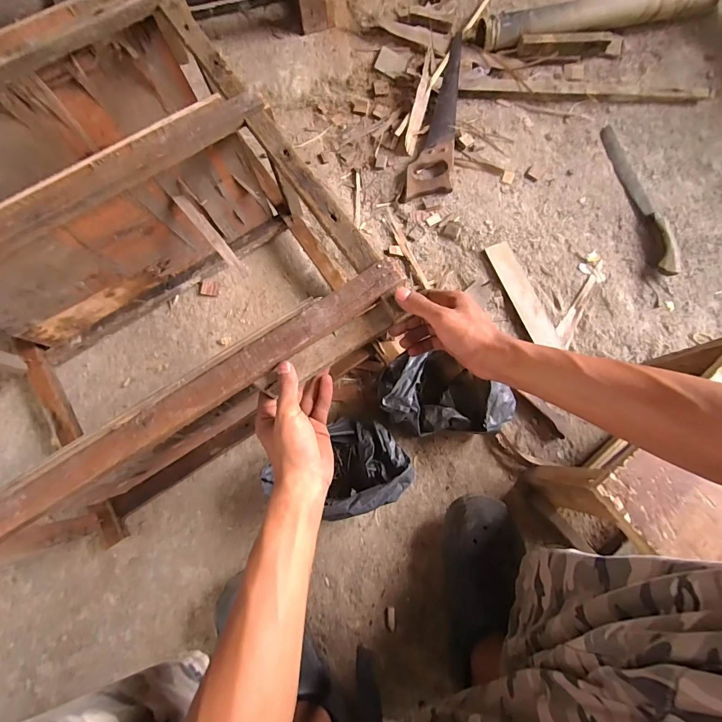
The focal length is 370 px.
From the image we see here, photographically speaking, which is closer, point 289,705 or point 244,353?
point 289,705

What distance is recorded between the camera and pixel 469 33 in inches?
31.01

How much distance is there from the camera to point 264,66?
771 millimetres

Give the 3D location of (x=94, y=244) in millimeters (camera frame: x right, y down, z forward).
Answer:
(-389, -173, 535)

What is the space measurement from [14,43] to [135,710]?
2.634 feet

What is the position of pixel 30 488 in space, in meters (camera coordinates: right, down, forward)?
(-0.317, 0.121, 0.366)

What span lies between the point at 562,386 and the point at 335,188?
2.003 ft

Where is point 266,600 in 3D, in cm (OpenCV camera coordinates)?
(-7.6, 19.3, 31.0)

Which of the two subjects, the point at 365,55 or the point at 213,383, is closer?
the point at 213,383

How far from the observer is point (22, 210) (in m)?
0.430

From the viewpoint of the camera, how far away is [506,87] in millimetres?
768

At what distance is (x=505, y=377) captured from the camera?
359 millimetres

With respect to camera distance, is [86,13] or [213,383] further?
[86,13]

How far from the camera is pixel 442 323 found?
36.6 cm

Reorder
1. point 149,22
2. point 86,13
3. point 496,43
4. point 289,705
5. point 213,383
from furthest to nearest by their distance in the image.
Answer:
point 496,43
point 149,22
point 86,13
point 213,383
point 289,705

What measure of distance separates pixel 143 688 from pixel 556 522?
0.558 metres

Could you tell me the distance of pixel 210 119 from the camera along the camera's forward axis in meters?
0.451

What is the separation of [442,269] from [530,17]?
1.983 feet

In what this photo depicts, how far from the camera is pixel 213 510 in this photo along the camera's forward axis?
2.008ft

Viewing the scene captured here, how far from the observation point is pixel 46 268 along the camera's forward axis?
1.710 ft

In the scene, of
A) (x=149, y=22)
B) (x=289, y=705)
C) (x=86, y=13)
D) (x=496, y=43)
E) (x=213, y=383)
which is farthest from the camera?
(x=496, y=43)

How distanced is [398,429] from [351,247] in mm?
336

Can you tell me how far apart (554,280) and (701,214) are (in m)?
0.336
